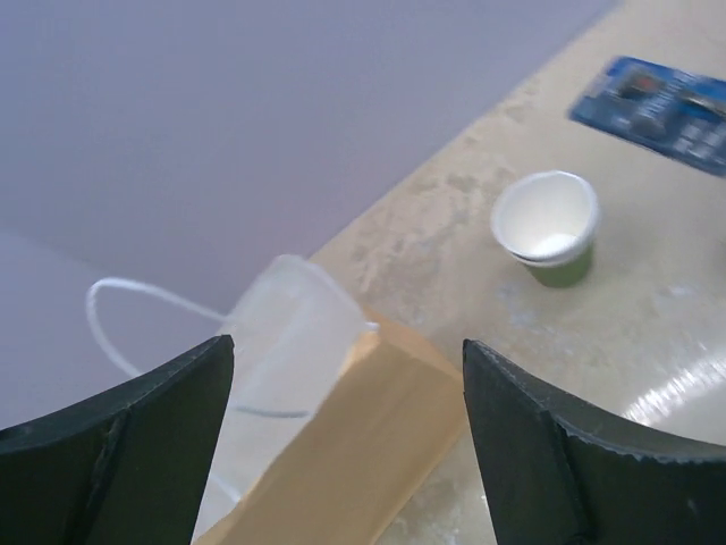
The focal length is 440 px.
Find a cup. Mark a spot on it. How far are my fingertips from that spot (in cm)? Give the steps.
Where the fingertips would meet: pixel (345, 349), depth ≈ 14.8 cm
Cup: pixel (546, 216), depth ≈ 45.5 cm
Ahead = object depth − fingertip depth = 45.5 − 14.8 = 30.7 cm
Right of the fingertips ≈ 19.0 cm
Down from the fingertips ≈ -8.6 cm
Straight-line distance = √(ahead² + right² + down²) = √(30.7² + 19.0² + (-8.6)²) = 37.1 cm
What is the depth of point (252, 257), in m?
0.667
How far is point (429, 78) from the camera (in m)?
0.569
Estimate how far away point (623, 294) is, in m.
0.458
